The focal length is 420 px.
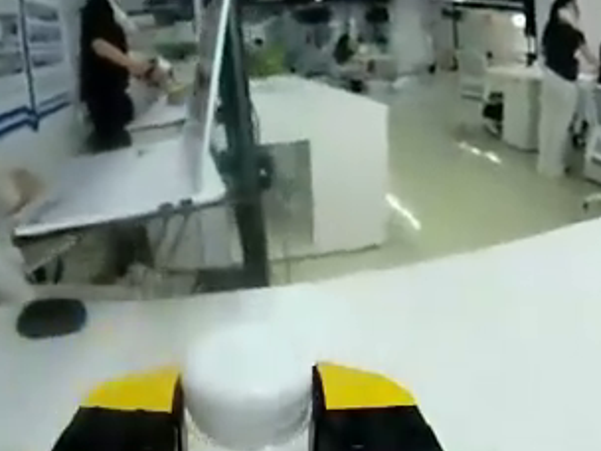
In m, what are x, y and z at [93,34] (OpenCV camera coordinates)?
(-1.117, -1.041, 1.915)

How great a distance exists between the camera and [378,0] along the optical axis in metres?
4.727

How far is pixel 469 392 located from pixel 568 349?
0.473 ft

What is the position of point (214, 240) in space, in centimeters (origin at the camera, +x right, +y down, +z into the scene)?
(-41.6, 7.5, 201.1)

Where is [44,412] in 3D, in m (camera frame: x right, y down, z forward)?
(-0.249, 0.201, 0.337)

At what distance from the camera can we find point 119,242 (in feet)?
6.389

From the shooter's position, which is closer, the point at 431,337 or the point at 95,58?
the point at 431,337

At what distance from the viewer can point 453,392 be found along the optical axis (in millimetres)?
370

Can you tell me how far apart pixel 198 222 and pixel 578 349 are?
177.0 cm

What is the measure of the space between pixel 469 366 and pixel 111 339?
408mm

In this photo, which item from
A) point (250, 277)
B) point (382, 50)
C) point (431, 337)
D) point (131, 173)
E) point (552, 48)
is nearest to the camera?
point (431, 337)

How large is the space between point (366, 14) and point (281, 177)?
3.730 metres

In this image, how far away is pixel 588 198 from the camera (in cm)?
257.6

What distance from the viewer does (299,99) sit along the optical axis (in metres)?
2.192

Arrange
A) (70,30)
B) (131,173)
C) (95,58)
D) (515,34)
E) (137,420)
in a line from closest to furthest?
1. (137,420)
2. (131,173)
3. (95,58)
4. (70,30)
5. (515,34)

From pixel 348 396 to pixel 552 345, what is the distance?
43.6 cm

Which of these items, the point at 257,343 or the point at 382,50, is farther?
the point at 382,50

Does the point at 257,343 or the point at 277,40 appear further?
the point at 277,40

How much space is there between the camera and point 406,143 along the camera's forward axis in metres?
4.254

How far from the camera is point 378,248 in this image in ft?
7.423

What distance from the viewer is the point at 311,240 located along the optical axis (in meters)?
2.125

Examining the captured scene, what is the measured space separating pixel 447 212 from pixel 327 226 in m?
1.007

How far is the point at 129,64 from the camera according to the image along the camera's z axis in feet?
6.574
